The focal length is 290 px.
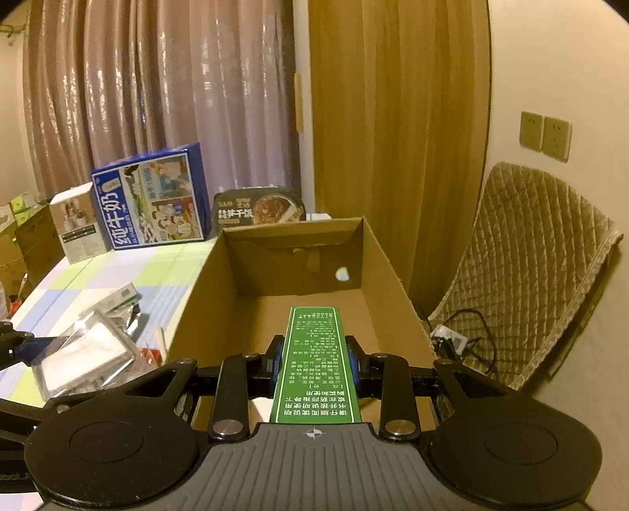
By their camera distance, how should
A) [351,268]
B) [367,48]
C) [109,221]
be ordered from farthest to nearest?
[109,221]
[367,48]
[351,268]

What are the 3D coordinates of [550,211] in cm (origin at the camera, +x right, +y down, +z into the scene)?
(48.2, -12.4, 44.4)

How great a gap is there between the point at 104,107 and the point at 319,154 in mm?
1404

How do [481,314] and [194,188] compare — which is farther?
[481,314]

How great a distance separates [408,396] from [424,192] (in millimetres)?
792

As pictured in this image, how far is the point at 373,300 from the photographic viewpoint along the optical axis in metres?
0.40

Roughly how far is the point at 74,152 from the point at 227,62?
1.03 meters

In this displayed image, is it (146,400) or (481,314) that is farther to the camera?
(481,314)

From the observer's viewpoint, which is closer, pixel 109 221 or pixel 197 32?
pixel 109 221

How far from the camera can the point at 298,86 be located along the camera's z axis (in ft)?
2.96

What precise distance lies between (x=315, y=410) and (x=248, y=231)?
36.4 cm

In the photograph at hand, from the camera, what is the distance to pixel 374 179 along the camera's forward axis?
0.73 meters

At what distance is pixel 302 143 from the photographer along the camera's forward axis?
1123 millimetres

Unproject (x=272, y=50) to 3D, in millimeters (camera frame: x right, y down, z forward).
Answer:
(-193, -1069, 1113)

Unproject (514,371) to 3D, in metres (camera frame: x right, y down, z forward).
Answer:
(0.452, 0.222, 0.520)

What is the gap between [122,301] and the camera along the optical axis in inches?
18.10

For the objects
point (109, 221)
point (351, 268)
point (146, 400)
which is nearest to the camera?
point (146, 400)

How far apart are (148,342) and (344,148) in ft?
1.97

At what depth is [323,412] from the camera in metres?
0.08

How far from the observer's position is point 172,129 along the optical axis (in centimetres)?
128.5

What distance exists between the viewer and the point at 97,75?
102.0 centimetres

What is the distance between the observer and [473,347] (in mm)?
696

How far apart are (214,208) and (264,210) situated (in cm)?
11.5
